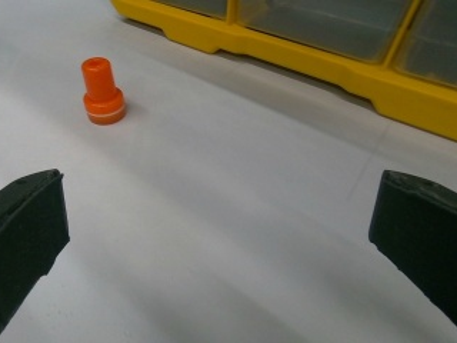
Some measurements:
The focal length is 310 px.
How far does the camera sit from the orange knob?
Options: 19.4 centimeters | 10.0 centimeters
19.4 centimeters
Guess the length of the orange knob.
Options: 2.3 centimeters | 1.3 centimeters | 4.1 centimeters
4.1 centimeters
